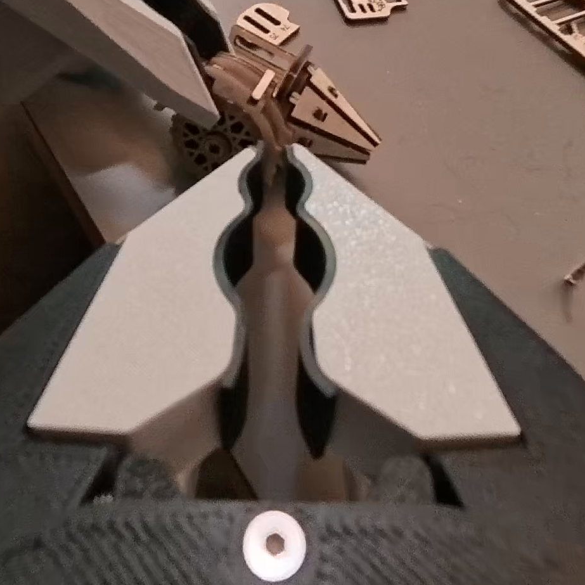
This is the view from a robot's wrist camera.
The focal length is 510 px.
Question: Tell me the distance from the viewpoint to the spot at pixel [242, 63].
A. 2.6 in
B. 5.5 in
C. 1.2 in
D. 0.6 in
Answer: B

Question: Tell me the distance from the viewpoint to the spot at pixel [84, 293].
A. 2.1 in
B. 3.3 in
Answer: B

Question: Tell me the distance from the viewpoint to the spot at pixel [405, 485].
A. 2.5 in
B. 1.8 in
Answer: A

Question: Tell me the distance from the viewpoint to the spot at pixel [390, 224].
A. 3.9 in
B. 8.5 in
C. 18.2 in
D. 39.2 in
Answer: A

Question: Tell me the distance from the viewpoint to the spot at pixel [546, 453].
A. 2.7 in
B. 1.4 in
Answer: A

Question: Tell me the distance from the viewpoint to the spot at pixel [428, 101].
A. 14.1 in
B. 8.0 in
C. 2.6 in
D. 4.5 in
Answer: B

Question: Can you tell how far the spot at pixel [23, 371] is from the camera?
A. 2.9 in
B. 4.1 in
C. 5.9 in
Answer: A

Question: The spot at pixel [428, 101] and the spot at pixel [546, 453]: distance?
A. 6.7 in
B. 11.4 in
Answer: A

